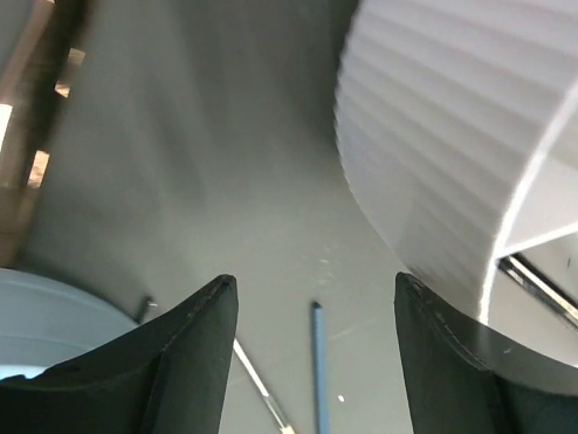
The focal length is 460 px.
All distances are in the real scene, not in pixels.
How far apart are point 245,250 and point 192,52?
82 mm

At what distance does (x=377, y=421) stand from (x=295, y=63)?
272 mm

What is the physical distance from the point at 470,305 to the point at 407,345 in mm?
23

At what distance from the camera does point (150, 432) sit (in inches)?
2.93

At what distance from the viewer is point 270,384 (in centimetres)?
24.8

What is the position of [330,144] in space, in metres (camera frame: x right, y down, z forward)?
(0.016, -0.028, 0.176)

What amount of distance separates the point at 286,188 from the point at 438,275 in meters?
0.077

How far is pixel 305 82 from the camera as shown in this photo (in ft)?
0.518

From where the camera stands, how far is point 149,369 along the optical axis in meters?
0.077

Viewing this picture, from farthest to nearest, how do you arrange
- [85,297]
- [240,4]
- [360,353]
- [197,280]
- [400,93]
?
[360,353]
[197,280]
[85,297]
[240,4]
[400,93]

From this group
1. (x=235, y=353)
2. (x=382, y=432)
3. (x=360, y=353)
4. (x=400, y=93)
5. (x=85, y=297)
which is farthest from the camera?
(x=382, y=432)

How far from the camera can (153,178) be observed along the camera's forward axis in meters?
0.156

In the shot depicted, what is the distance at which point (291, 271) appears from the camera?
206 mm

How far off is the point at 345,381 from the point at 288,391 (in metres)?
0.040

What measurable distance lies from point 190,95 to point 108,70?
0.080 feet

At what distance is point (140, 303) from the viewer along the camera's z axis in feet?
0.603

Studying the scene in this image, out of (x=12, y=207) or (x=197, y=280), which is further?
(x=197, y=280)

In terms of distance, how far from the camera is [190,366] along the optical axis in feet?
0.317

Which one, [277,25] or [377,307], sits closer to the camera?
[277,25]

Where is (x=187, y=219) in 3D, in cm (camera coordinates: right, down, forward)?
(-3.7, 0.1, 17.0)

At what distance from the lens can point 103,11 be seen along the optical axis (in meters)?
0.124

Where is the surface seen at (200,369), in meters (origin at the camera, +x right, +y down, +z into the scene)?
(-0.020, 0.035, 0.105)
